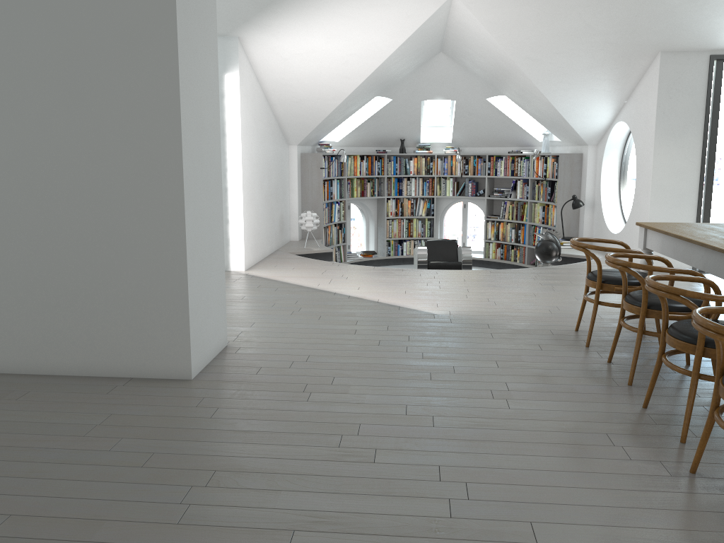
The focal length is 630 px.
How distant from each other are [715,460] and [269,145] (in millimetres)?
6662

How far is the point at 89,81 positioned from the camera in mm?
3525

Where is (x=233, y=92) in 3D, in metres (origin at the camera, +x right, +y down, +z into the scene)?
(-1.42, -1.77, 6.96)

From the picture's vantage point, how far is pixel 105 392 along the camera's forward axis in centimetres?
354

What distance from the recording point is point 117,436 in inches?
118

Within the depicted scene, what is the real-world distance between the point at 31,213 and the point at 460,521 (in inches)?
116

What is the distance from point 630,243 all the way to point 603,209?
1.30 meters

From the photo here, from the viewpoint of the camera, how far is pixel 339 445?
2899 millimetres

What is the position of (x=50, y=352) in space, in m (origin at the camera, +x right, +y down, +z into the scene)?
(-1.89, 0.61, 3.80)

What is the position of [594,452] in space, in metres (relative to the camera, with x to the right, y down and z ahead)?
(1.05, 0.90, 2.84)

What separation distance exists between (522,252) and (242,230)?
5.55 metres

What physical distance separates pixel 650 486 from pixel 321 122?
7.11 m

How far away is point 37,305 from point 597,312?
427cm

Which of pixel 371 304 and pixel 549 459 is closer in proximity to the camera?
pixel 549 459

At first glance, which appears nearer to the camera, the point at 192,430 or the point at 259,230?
the point at 192,430

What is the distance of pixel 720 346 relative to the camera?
99.5 inches

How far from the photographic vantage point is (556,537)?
2.20 meters

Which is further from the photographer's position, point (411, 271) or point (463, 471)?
point (411, 271)

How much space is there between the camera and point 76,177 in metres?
3.62

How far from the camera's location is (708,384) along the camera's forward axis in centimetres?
367

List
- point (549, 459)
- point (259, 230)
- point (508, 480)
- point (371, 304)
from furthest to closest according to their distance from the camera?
point (259, 230), point (371, 304), point (549, 459), point (508, 480)

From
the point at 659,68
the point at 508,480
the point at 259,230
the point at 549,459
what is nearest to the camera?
the point at 508,480

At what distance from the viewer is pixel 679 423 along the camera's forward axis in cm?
314
